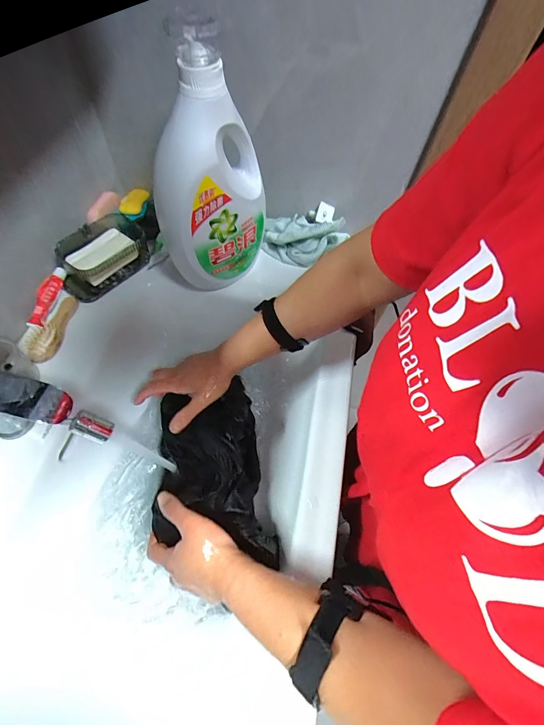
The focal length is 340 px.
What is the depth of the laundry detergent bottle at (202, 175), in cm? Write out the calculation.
Endpoints: (183, 26), (234, 282)
Physical size ~ 38.5 cm
Size in pixels = sqrt((234 - 183)**2 + (282 - 26)**2) = 261 px
Depth = focal length * physical size / size in pixels = 340 * 38.5 / 261 = 50.2 cm
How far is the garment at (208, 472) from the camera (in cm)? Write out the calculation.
Endpoints: (235, 376), (270, 569)
Physical size ~ 28.2 cm
Size in pixels = sqrt((270 - 235)**2 + (569 - 376)**2) = 196 px
Depth = focal length * physical size / size in pixels = 340 * 28.2 / 196 = 48.9 cm
